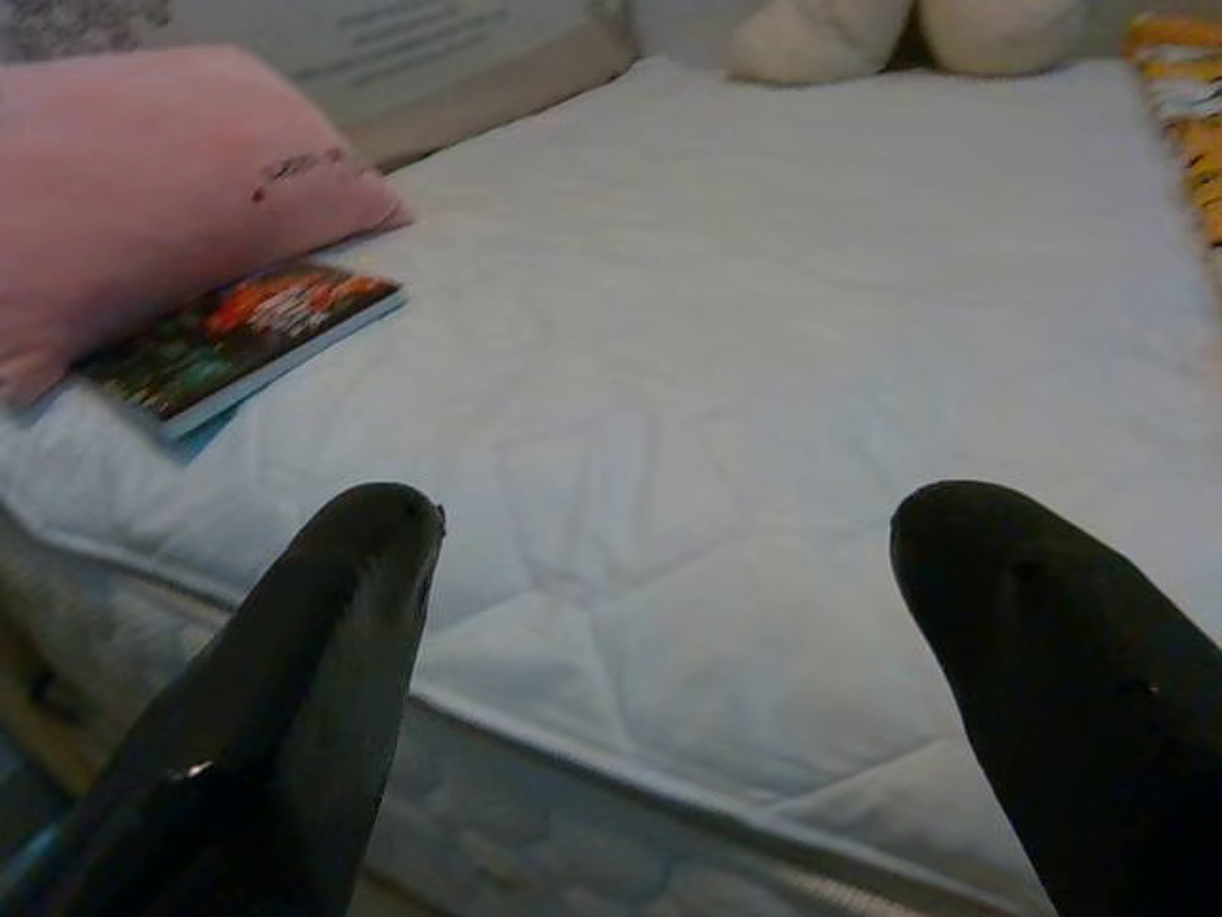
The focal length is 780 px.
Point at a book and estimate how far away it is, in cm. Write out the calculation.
Position in the image: (214, 352)
Endpoints: (121, 404), (359, 275)
Apparent size = sqrt((359 - 121)**2 + (404 - 275)**2) = 271 px
Physical size ~ 19.4 cm
Depth = focal length * physical size / apparent size = 780 * 19.4 / 271 = 55.8 cm
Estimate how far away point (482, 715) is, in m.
0.37
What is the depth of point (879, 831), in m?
0.30
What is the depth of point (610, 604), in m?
0.36
